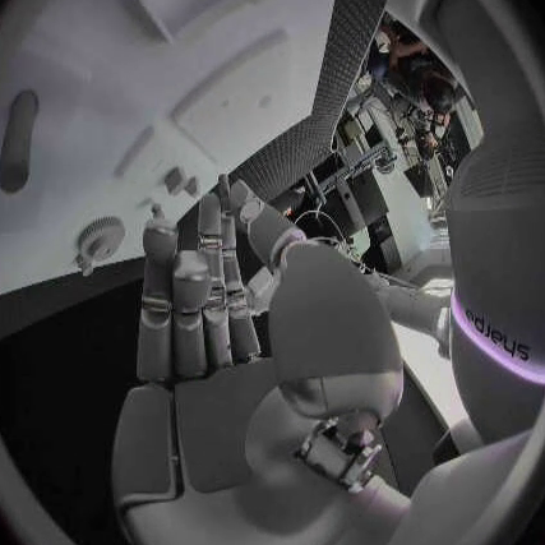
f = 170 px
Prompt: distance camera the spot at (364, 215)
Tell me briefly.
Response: Maybe 1141 mm.

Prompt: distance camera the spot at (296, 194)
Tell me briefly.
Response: Maybe 1410 mm.

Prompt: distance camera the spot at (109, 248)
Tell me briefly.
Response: Maybe 147 mm.

